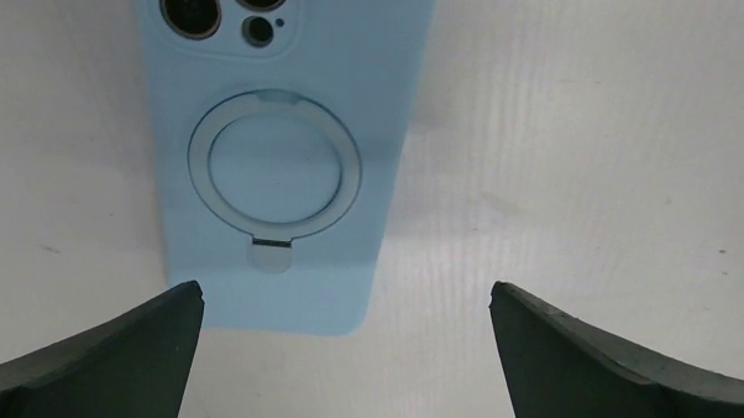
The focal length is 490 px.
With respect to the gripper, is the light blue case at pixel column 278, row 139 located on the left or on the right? My answer: left.
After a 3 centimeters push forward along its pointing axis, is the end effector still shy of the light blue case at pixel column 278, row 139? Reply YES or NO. YES
